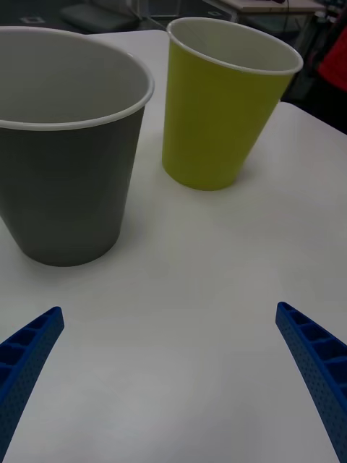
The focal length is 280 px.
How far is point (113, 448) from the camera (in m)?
0.28
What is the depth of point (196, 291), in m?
0.41
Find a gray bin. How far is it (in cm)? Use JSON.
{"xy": [65, 166], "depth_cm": 25.0}
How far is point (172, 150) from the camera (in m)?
0.51
